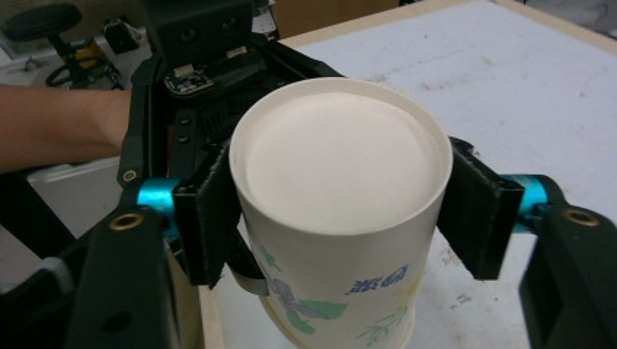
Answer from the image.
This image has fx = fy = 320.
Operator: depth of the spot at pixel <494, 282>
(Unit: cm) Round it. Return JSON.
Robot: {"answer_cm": 22}
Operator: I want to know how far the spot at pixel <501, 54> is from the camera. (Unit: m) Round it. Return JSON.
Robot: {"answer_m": 0.41}
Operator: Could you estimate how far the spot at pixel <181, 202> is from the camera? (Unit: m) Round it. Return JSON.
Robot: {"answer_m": 0.07}
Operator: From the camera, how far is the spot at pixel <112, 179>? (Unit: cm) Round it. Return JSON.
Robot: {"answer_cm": 121}
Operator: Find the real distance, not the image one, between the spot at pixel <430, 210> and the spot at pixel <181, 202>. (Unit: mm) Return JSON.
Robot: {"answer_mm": 55}
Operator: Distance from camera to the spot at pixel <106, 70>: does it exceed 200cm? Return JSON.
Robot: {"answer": false}
